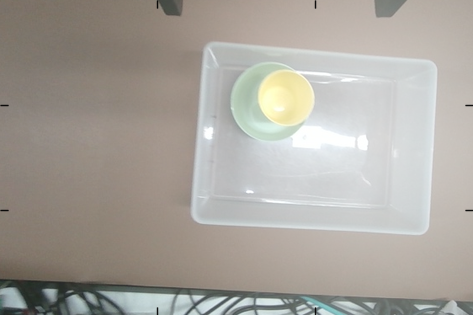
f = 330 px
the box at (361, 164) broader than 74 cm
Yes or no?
no
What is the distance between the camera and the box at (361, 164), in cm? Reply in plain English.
53.9 cm, roughly.
